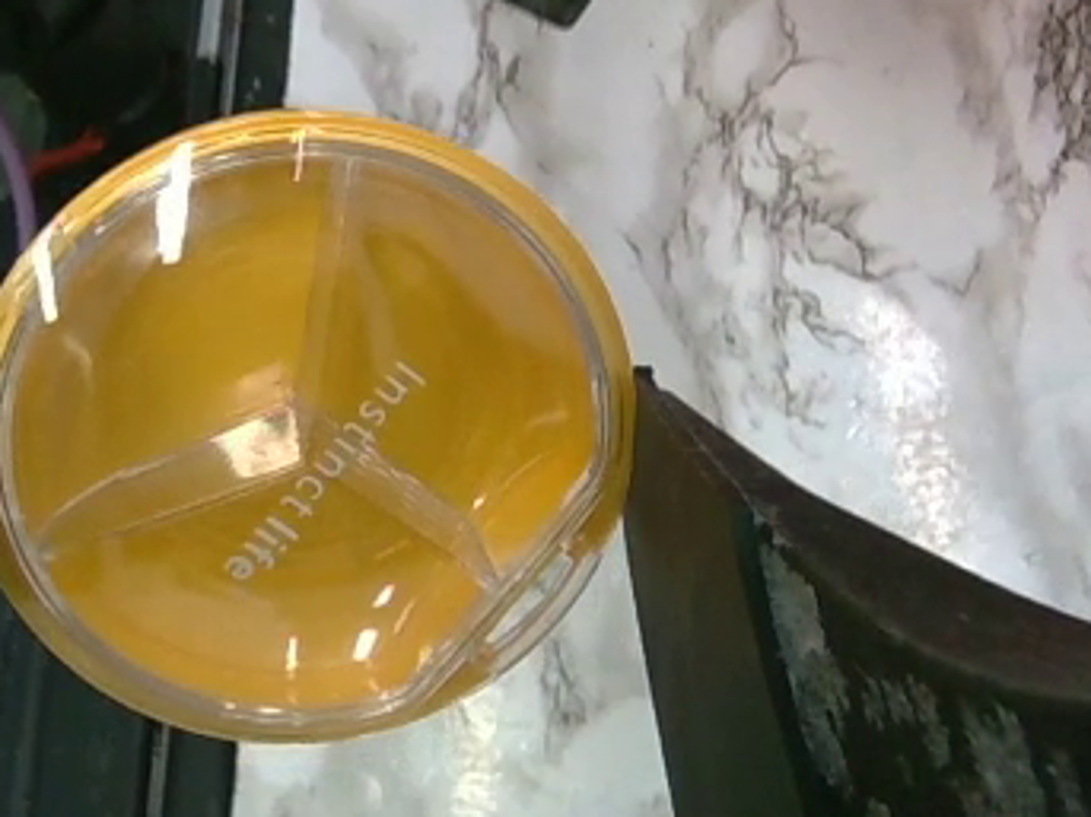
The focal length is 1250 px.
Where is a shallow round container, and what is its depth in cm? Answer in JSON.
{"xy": [297, 418], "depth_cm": 13.9}
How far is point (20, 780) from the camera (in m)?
0.44
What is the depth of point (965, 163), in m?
0.43
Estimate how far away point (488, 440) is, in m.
0.14
